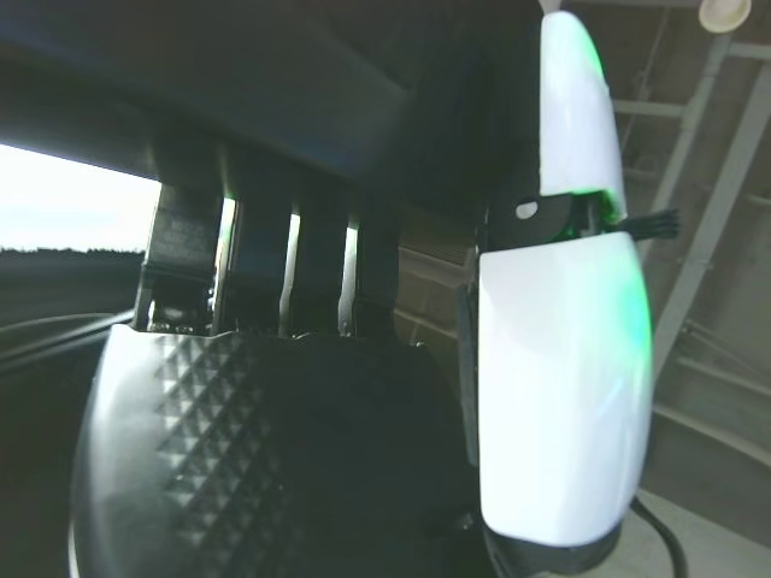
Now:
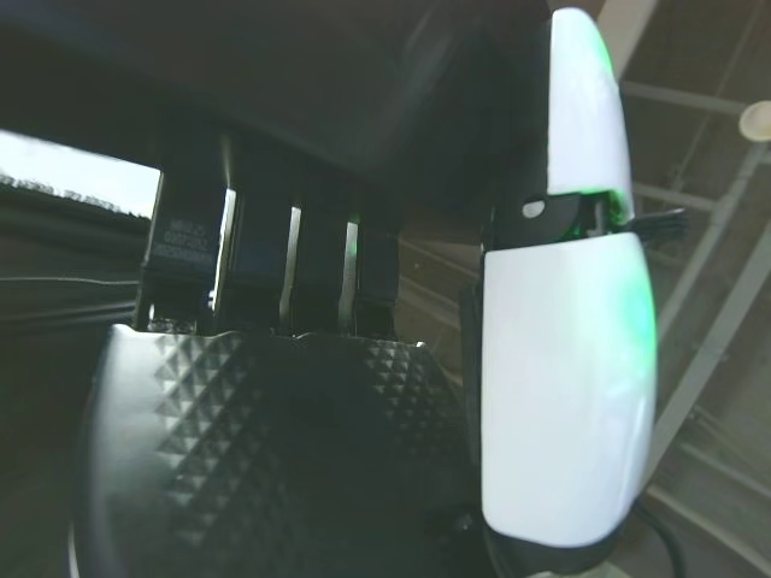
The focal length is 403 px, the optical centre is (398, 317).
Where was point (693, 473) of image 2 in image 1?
[692, 385]
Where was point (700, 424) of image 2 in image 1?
[693, 336]
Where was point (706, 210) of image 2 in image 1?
[675, 116]
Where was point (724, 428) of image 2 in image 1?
[718, 336]
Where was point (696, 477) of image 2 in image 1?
[696, 388]
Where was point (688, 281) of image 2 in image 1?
[665, 194]
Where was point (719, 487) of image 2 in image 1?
[719, 394]
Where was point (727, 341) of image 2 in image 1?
[711, 250]
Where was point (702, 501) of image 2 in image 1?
[704, 410]
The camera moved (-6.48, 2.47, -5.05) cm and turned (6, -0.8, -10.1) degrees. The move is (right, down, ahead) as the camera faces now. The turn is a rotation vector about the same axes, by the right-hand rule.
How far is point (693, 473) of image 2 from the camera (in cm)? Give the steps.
In image 1: (692, 385)
Lens distortion: too large to triangulate
Depth by eye ≈ 207.4 cm
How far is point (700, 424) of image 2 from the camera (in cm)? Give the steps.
In image 1: (693, 336)
Lens distortion: too large to triangulate
Depth by eye ≈ 203.4 cm
